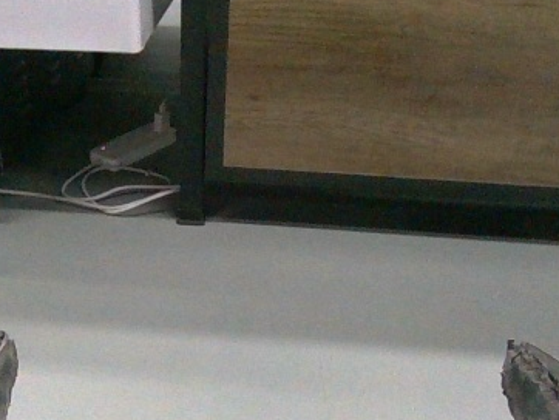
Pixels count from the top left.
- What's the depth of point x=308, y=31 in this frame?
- Estimated at 93.6 cm.
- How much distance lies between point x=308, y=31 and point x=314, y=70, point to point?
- Roughly 6.0 cm in a straight line.
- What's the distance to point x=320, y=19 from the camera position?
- Around 92.8 cm.
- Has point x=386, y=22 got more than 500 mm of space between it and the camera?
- yes
